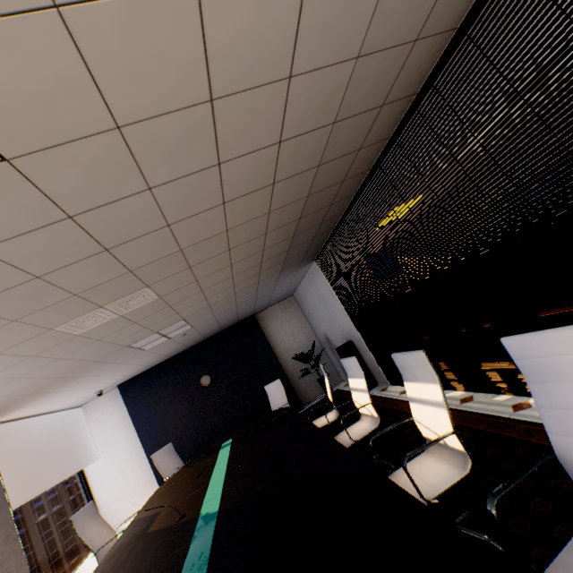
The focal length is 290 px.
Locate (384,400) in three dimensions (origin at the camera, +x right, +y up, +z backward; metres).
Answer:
(1.75, -2.04, -5.11)

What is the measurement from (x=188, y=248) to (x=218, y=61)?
180cm

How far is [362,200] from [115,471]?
846 cm

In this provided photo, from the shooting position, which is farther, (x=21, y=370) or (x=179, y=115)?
(x=21, y=370)

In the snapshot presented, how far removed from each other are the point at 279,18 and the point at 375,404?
5376 millimetres

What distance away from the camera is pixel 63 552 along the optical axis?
168 ft

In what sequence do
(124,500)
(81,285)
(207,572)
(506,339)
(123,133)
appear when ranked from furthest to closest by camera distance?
(124,500)
(81,285)
(207,572)
(123,133)
(506,339)

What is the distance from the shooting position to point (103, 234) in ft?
6.79

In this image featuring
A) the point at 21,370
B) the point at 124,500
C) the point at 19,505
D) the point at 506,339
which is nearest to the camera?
the point at 506,339

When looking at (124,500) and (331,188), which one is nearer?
(331,188)

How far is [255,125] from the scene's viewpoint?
1.89m

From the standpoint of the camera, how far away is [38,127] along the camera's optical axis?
1253 millimetres

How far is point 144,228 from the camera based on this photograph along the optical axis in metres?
2.26

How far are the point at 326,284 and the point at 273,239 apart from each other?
268cm

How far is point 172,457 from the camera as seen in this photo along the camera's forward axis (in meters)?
5.71

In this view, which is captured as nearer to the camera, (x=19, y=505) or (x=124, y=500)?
(x=124, y=500)

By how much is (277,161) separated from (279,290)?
16.7ft

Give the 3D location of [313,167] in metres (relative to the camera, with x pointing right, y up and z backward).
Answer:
(0.26, 1.14, -2.76)

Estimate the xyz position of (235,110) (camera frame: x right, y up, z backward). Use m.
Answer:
(-0.31, 1.04, -1.70)

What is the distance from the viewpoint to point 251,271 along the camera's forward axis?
184 inches

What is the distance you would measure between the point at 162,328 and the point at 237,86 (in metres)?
4.26

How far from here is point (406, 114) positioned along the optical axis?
2.73m

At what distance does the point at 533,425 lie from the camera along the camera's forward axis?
2525mm
